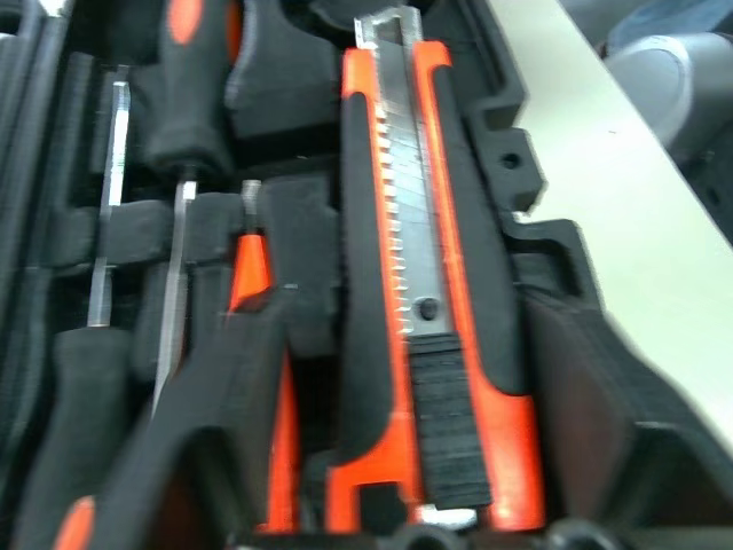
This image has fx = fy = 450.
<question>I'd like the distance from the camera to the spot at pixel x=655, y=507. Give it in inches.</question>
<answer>approximately 2.5 in</answer>
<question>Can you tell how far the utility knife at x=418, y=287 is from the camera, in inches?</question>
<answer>approximately 4.1 in</answer>
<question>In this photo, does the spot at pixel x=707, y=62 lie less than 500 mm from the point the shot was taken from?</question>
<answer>yes</answer>
